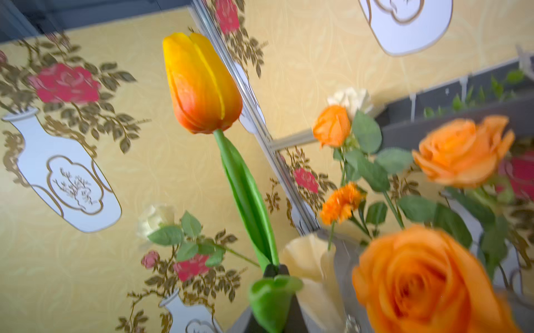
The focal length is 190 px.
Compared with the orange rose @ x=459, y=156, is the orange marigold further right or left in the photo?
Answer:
left
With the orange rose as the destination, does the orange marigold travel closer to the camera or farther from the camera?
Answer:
closer
